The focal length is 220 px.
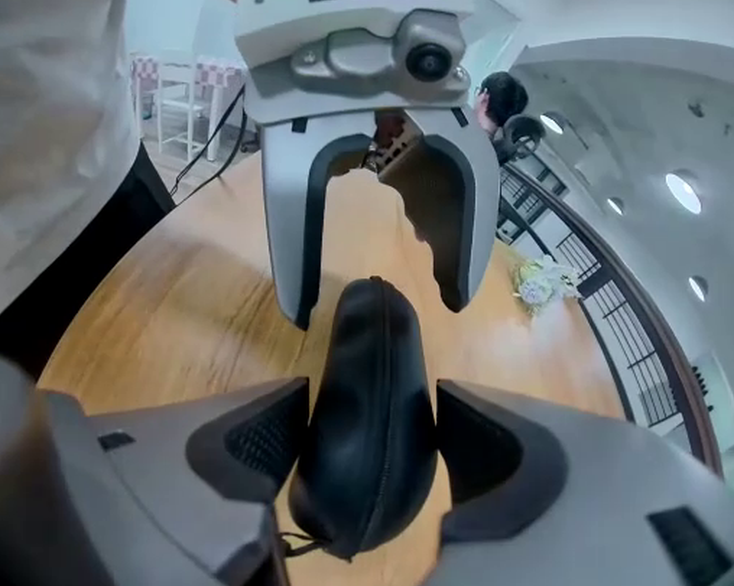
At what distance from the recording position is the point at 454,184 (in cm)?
10.0

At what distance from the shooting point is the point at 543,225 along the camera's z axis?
15.203ft

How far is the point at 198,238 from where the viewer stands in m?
0.18

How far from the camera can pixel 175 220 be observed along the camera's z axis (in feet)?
0.58

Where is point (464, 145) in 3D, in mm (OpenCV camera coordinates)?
(49, -73, 89)

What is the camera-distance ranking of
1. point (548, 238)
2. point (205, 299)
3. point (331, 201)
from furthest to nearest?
point (548, 238) → point (331, 201) → point (205, 299)

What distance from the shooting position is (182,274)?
156 mm

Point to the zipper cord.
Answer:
(304, 549)

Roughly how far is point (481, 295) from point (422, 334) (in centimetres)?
16.3

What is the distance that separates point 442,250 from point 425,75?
0.281 ft

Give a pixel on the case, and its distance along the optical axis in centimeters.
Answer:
(367, 453), 7.8 centimeters

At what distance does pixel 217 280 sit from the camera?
16.9 centimetres

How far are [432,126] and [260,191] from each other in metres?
0.25

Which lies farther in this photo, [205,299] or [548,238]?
[548,238]

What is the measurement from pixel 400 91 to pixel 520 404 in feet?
0.46

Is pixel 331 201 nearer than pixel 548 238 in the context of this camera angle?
Yes

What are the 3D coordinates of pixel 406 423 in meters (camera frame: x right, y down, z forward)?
(0.017, 0.058, 0.089)

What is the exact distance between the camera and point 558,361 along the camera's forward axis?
31.9cm

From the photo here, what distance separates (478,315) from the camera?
0.29 meters
